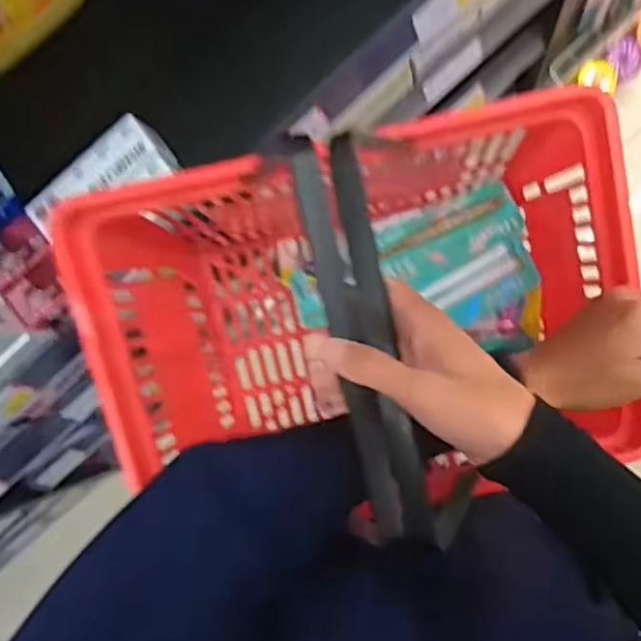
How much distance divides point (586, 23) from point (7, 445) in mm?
1092

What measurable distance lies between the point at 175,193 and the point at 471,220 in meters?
0.279

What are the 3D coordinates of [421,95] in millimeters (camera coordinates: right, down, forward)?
(136, -288, 906)

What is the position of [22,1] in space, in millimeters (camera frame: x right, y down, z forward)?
(-275, -293, 712)

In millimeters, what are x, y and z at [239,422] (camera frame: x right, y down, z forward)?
(-85, 112, 716)

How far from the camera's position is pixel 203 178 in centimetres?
54.7

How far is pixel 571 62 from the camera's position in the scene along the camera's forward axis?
1.212 m

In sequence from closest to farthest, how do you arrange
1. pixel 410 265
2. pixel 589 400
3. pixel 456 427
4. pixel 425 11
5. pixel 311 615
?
pixel 456 427 → pixel 311 615 → pixel 589 400 → pixel 410 265 → pixel 425 11

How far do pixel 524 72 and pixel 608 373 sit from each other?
32.27 inches

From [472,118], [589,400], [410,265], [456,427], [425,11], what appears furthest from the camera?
[425,11]

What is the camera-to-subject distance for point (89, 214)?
526 mm

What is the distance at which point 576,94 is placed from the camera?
0.493 metres

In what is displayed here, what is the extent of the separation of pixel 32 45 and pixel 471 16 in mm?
490

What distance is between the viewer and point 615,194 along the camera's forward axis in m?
0.489

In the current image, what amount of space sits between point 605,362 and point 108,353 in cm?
36.6

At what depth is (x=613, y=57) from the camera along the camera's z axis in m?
1.143

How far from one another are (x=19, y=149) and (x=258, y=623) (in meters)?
0.669

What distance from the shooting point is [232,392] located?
727 mm

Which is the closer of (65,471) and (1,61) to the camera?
(1,61)

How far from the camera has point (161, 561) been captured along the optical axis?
1.140 feet

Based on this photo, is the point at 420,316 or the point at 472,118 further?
the point at 472,118

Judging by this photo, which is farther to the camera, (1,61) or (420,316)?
(1,61)

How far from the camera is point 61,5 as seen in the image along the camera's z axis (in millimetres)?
746
